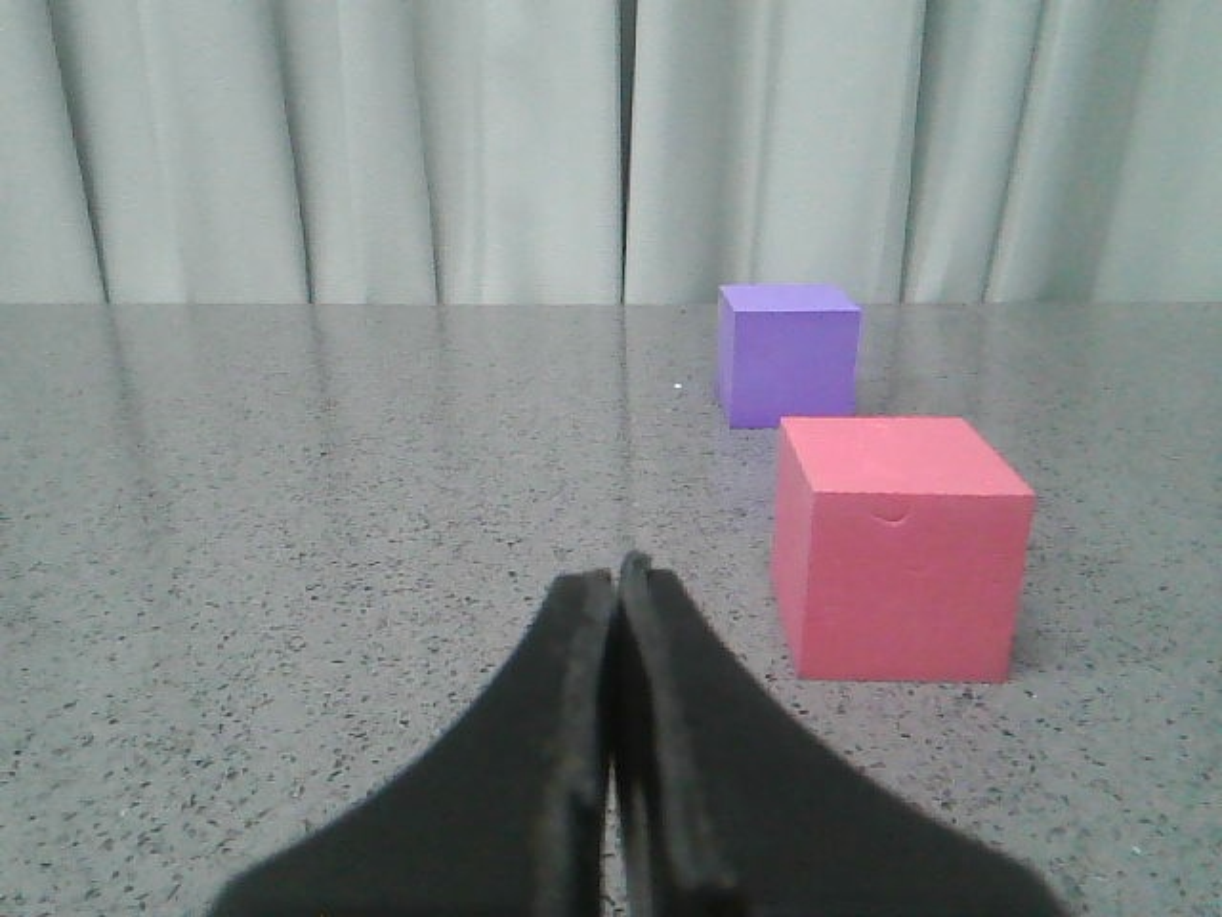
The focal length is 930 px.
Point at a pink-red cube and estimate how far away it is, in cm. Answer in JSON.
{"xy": [902, 511], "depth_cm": 25.0}
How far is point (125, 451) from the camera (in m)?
0.44
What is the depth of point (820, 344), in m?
0.45
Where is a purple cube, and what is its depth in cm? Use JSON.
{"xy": [787, 335], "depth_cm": 44.8}
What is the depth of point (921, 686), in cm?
26.6
